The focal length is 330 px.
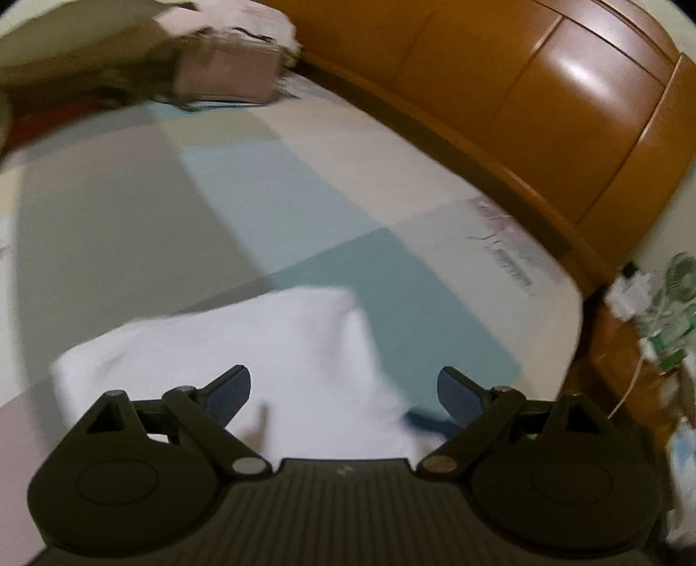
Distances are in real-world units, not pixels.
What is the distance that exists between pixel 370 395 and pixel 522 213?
501mm

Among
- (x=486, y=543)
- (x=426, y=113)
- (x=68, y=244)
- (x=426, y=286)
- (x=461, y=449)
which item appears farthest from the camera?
(x=426, y=113)

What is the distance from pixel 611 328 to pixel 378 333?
456 millimetres

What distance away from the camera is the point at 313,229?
346 mm

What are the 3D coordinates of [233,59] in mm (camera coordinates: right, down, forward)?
(-212, -439, 463)

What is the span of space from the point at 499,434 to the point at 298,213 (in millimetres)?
325

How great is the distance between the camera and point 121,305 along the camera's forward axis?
21.5 centimetres

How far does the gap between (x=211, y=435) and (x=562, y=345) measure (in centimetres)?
45.5

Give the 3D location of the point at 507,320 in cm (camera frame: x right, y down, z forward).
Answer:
(19.5, 3.0, 36.1)

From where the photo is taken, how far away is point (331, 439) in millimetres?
199

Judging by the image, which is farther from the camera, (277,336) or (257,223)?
(257,223)

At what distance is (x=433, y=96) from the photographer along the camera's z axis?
0.594 meters

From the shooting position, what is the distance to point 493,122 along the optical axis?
53.0cm

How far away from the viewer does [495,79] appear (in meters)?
0.495

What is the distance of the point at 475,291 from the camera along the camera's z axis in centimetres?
37.1

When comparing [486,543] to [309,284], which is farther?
[309,284]

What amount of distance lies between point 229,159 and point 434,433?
0.393 metres

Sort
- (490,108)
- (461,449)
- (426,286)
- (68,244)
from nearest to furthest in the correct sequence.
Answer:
(461,449) → (68,244) → (426,286) → (490,108)

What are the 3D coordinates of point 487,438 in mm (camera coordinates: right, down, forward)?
(34, 35, 69)

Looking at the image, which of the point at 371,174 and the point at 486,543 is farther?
the point at 371,174

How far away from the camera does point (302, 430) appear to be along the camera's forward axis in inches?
7.76

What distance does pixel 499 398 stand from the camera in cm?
9.2

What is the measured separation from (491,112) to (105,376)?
0.707 metres
